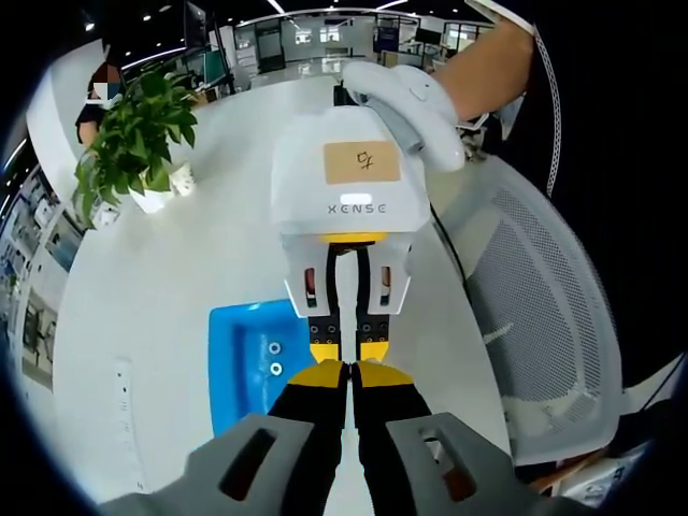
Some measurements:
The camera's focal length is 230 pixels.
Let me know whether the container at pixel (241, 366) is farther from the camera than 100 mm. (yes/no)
Yes.

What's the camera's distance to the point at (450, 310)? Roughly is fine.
About 287 mm.

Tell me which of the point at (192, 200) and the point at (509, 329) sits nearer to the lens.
The point at (509, 329).

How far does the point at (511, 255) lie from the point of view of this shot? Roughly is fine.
About 270 mm.

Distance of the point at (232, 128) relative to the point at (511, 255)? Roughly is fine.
About 919 mm.

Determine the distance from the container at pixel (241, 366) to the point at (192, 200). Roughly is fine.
About 407 mm.

